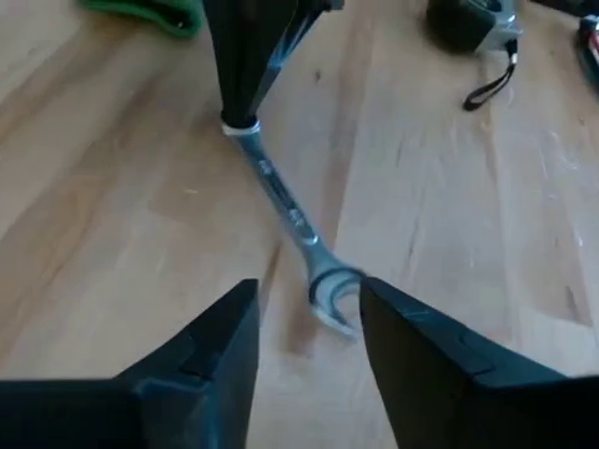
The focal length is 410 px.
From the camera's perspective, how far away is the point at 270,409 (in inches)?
5.72

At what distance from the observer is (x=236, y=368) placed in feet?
0.238

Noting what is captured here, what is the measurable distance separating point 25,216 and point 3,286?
0.032m

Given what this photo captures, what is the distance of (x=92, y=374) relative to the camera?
13.7 centimetres

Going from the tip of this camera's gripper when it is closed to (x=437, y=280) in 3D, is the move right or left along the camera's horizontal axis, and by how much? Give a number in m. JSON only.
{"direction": "right", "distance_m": 0.061}

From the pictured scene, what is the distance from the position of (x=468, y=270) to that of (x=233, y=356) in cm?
16.3

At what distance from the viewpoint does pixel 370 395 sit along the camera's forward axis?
0.516 ft

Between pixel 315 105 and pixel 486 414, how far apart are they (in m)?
0.212

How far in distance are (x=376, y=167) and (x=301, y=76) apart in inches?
3.14

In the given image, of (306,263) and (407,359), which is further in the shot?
(306,263)

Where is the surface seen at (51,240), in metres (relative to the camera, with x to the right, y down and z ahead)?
(-0.102, 0.006, 0.159)

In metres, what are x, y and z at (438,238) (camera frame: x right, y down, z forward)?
(0.070, 0.007, 0.209)

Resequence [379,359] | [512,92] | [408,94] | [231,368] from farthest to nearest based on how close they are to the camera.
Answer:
[512,92]
[408,94]
[379,359]
[231,368]

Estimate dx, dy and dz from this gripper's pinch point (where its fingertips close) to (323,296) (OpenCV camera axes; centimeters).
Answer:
(0.7, 1.2, 6.5)

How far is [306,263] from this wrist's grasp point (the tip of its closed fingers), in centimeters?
7.2

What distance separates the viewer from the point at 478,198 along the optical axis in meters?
0.232

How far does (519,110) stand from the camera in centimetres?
29.1

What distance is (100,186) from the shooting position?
17.8 cm

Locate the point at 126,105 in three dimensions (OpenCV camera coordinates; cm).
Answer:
(-9.2, -6.3, 20.9)

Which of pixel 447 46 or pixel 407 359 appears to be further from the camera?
pixel 447 46

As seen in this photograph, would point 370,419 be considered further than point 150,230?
No

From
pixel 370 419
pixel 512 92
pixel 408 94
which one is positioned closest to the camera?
pixel 370 419

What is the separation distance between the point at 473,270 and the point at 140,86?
7.89 inches

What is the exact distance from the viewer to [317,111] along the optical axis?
0.241 m

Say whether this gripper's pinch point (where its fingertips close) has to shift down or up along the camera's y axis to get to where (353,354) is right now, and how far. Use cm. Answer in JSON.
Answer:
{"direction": "down", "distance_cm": 3.4}

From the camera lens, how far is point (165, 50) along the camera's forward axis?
24.0 centimetres

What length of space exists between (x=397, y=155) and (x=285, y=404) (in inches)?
5.95
